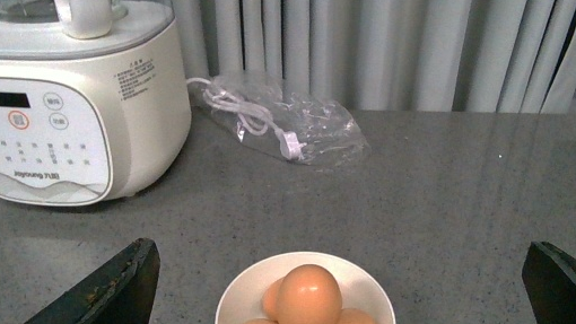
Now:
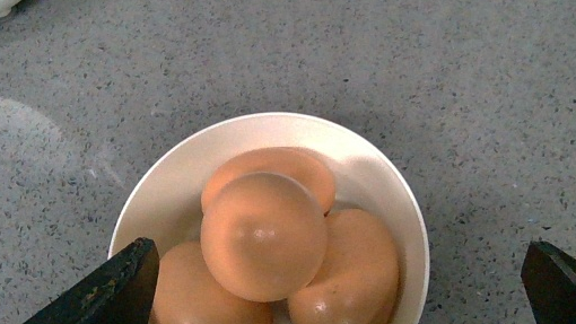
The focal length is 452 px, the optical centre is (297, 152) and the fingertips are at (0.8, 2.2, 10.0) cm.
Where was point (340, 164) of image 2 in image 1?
[345, 286]
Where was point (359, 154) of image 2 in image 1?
[357, 278]
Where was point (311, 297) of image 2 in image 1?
out of view
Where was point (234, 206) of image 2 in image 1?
[294, 280]
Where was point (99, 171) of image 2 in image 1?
[189, 289]
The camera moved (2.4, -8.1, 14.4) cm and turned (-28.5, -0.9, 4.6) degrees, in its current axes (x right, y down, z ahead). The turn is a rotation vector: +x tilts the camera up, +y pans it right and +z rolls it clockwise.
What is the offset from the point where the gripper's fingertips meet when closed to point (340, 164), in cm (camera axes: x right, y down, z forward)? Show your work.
In image 1: (345, 286)
Lens distortion: small
Corrected for the turn = (345, 286) rotated by (28.5, 0.9, -4.6) degrees = (353, 52)
Disparity in y = 52 - 164 = -112 px
Pixels from centre = 52 - 152 = -100 px
Depth = (focal length * move down - pixels from centre * move ahead) / disparity = (452 * (-8.1) - (-100) * 14.4) / (-112) = (-3661.2 - (-1440)) / (-112) = -2221.2 / (-112) = 19.8 cm
Right of the camera = (x - centre x) * depth / focal length = (340 - 297) * 19.8 / 452 = 1.9 cm
Down from the camera = (y - centre y) * depth / focal length = (164 - 152) * 19.8 / 452 = 0.5 cm
Offset = (right, down, depth) - fingertips = (1.9, 0.5, 19.8) - (0.8, 2.2, 10.0) = (1.1, -1.7, 9.8) cm
If I closed now, would that point be between the fingertips? no
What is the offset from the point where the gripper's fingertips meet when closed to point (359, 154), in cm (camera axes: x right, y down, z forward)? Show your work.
In image 1: (357, 278)
Lens distortion: small
Corrected for the turn = (357, 278) rotated by (28.5, 0.9, -4.6) degrees = (364, 43)
Disparity in y = 43 - 154 = -111 px
Pixels from centre = 43 - 152 = -109 px
Depth = (focal length * move down - pixels from centre * move ahead) / disparity = (452 * (-8.1) - (-109) * 14.4) / (-111) = (-3661.2 - (-1569.6)) / (-111) = -2091.6 / (-111) = 18.8 cm
Right of the camera = (x - centre x) * depth / focal length = (359 - 297) * 18.8 / 452 = 2.6 cm
Down from the camera = (y - centre y) * depth / focal length = (154 - 152) * 18.8 / 452 = 0.1 cm
Offset = (right, down, depth) - fingertips = (2.6, 0.1, 18.8) - (0.8, 2.2, 10.0) = (1.8, -2.1, 8.8) cm
If I closed now, would that point be between the fingertips? no
